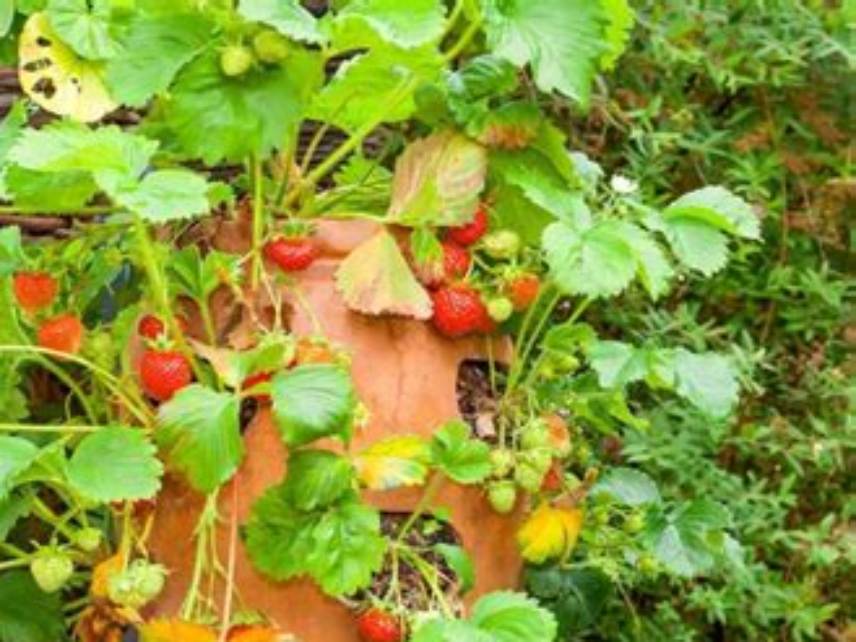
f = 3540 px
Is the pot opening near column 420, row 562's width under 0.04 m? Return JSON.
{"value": false}
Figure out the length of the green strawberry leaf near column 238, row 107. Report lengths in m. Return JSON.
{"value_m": 0.09}
